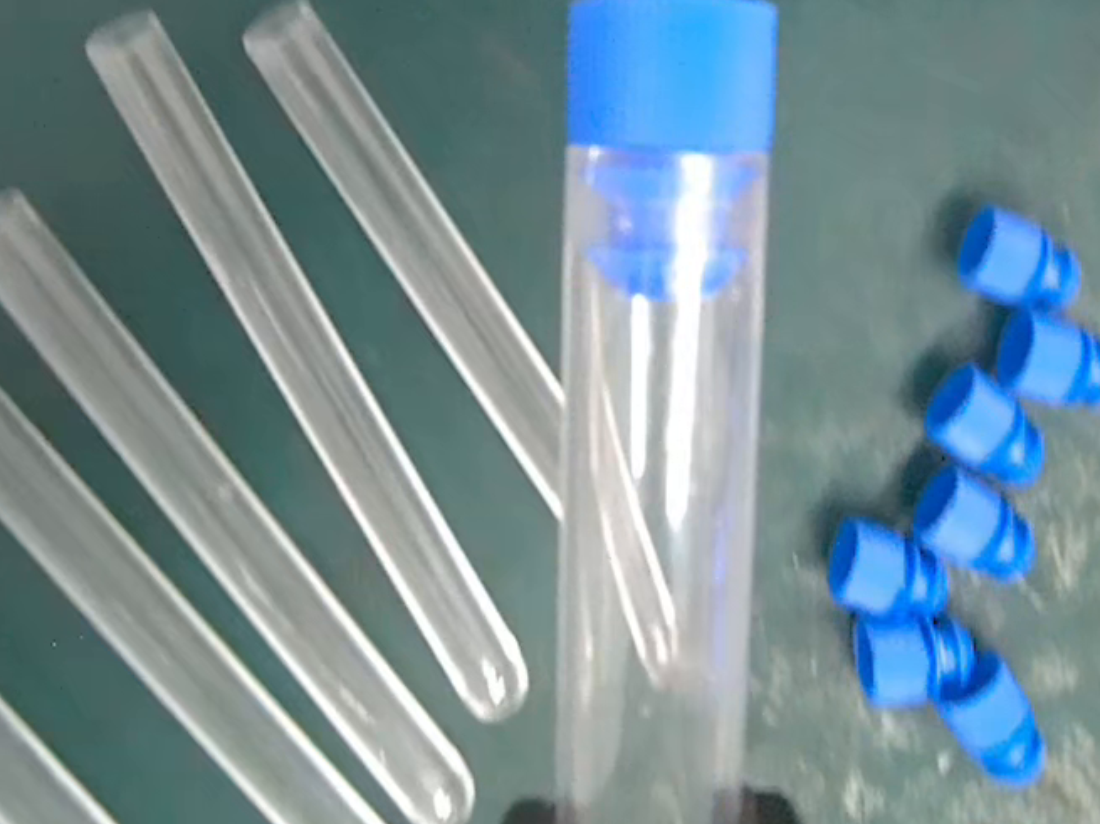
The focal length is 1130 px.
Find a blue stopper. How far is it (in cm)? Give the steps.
Position in the image: (670, 69)
Edge pixels: (568, 73), (776, 73)
Size in the image = 776 − 568 = 208 px
True size ≈ 1.5 cm
Distance = focal length × true size ÷ size in the image = 1130 × 1.5 ÷ 208 = 8.1 cm
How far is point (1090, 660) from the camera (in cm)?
22.2
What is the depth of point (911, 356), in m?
0.224
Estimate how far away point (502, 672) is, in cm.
22.8
